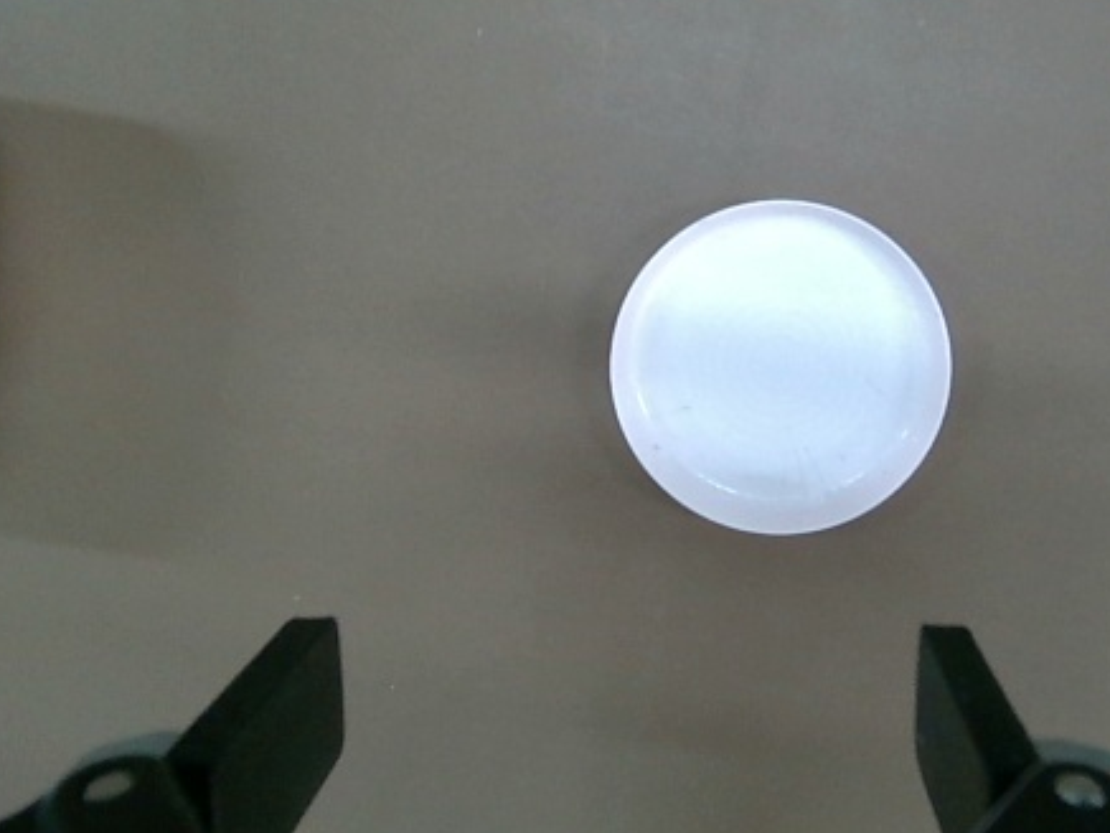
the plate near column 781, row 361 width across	18.4cm
